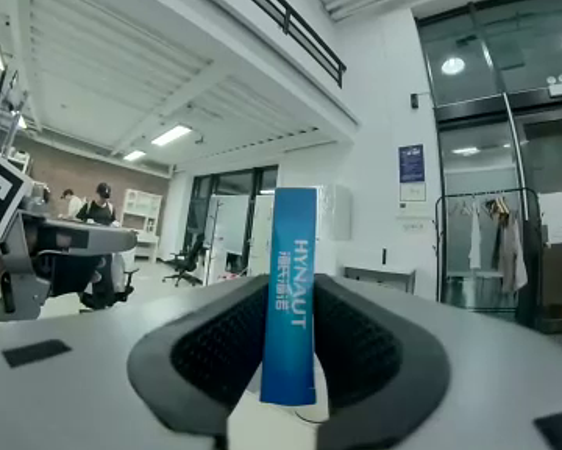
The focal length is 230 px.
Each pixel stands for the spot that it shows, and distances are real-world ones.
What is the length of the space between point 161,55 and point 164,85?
562 mm

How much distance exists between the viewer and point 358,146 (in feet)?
9.342

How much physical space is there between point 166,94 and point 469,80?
12.914 ft

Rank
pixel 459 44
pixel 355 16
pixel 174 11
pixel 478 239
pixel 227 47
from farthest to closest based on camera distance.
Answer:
pixel 355 16, pixel 459 44, pixel 478 239, pixel 227 47, pixel 174 11

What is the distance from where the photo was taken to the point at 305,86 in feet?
6.642

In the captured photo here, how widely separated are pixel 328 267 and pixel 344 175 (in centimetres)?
121.2

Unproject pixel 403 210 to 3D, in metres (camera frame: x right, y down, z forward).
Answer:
(1.354, -0.118, 2.441)

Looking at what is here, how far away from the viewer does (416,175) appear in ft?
7.704

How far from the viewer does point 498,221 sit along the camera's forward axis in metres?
1.781

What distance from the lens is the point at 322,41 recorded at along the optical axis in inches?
98.81

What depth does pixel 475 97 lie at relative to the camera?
6.772 feet

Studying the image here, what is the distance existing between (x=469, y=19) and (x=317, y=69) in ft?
8.830

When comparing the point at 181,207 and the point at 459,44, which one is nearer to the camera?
the point at 459,44

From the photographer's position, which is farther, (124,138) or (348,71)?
(124,138)

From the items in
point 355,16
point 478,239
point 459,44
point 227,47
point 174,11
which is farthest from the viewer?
point 355,16

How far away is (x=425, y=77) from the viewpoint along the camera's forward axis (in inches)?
87.87

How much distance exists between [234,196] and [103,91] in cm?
303.2

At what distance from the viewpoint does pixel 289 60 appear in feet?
5.794

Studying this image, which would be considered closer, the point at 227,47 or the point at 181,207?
the point at 227,47

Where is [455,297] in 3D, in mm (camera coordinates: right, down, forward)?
(1825, 878, 2223)

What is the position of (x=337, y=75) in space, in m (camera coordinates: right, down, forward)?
(0.835, -2.149, 2.907)

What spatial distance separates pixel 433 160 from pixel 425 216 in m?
0.630

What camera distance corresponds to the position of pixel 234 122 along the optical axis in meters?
3.237
